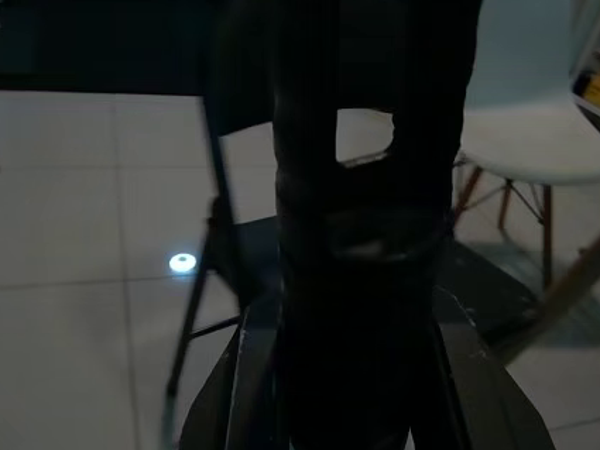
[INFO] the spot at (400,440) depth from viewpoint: 9.0 cm.
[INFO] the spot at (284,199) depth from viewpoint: 7.2 cm.
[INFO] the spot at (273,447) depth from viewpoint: 7.1 cm.
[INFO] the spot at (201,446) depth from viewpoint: 7.2 cm.
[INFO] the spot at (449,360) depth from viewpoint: 7.9 cm.
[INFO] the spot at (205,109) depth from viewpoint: 63.4 cm.
